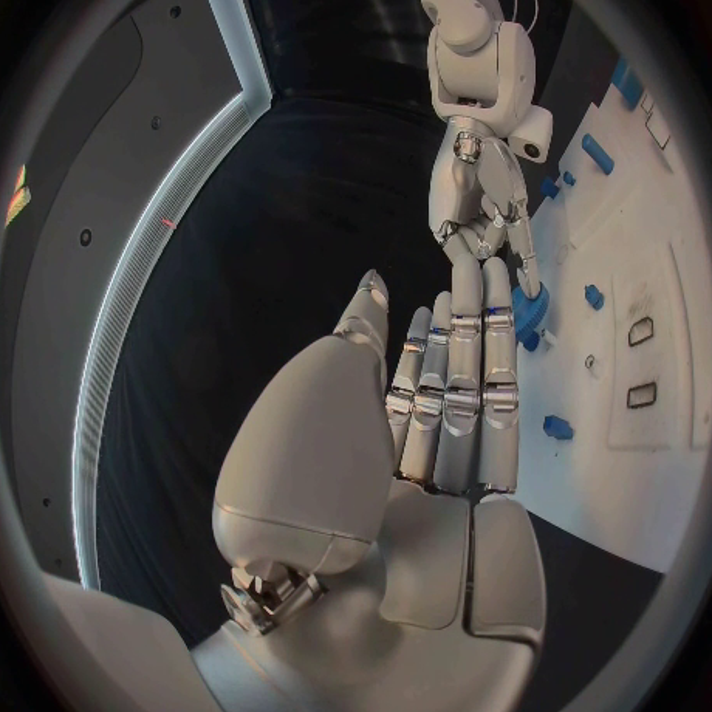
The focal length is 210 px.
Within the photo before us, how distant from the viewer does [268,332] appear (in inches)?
24.18

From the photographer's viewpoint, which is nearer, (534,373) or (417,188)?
(534,373)

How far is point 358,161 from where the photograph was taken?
683 mm

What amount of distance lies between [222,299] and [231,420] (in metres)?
0.353

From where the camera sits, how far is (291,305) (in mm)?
616

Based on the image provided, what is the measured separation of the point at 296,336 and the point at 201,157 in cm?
111.5

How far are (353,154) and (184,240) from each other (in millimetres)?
877

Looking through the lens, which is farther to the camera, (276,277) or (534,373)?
(276,277)

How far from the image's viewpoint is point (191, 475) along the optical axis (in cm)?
56.7

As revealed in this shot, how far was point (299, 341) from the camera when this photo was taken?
594mm

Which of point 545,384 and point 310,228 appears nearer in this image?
point 545,384

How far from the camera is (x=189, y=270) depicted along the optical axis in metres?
0.732

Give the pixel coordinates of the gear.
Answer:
(528, 305)

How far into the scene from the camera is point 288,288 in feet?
2.061

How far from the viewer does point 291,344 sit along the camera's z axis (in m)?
0.596

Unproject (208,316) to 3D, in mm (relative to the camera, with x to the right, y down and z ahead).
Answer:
(-554, -118, 666)

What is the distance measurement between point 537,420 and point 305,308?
0.582 metres

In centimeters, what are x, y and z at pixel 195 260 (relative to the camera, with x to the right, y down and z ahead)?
(-71.4, -33.9, 73.5)
